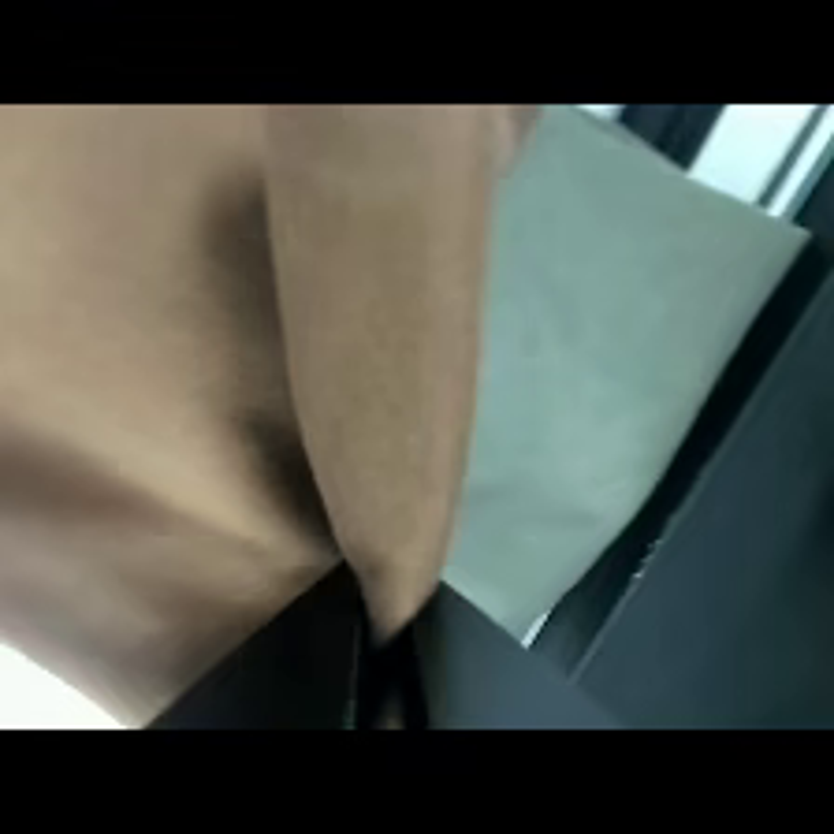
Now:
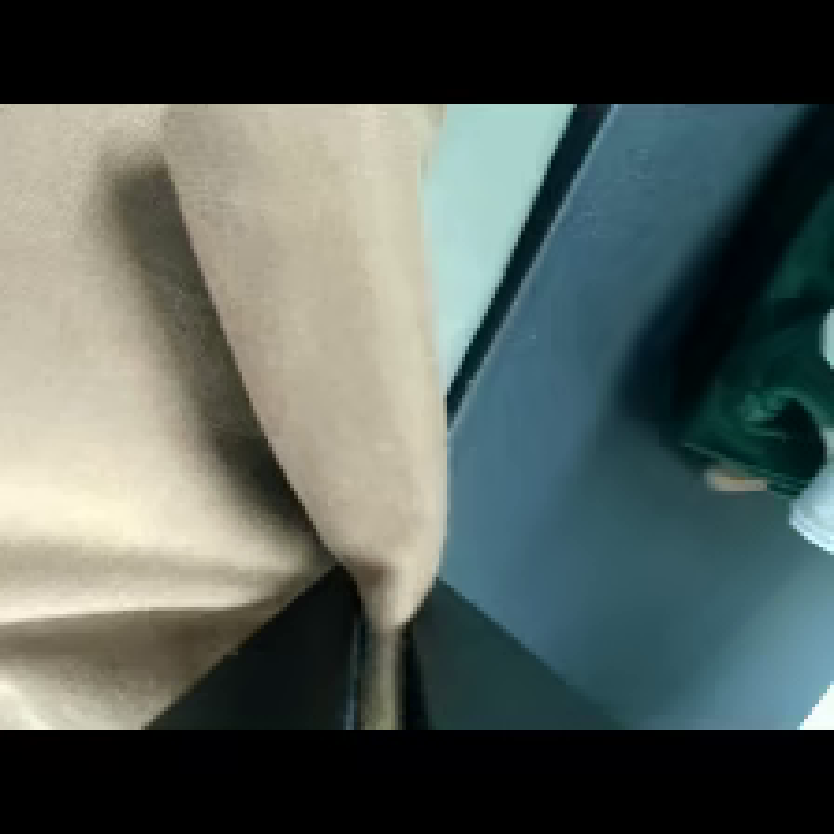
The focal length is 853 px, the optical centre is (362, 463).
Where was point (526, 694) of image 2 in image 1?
on the gripper
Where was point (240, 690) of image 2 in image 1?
on the gripper
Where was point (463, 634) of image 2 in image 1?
on the gripper
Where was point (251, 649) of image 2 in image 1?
on the gripper
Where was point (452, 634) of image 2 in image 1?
on the gripper
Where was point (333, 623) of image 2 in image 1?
on the gripper
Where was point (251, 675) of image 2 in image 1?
on the gripper
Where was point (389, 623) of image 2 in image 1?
moved
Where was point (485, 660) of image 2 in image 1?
on the gripper
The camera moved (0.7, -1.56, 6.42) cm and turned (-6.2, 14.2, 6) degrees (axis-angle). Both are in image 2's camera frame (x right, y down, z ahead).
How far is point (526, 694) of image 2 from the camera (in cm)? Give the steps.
Same point in image 1: it moves with the camera, so can't triangulate
Estimated depth ≈ 10.6 cm
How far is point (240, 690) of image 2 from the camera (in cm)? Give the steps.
Same point in image 1: it moves with the camera, so can't triangulate
Estimated depth ≈ 10.7 cm
